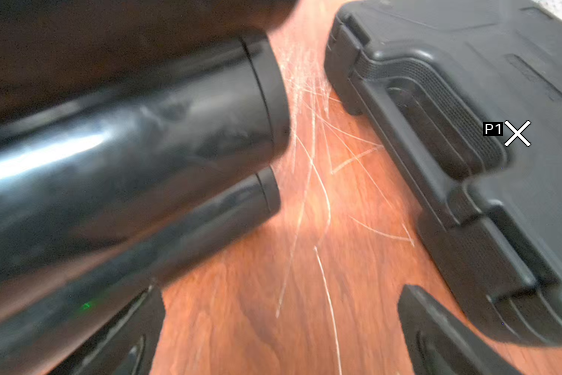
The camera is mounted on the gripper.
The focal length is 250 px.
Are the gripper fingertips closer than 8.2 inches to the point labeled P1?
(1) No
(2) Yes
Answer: (2)
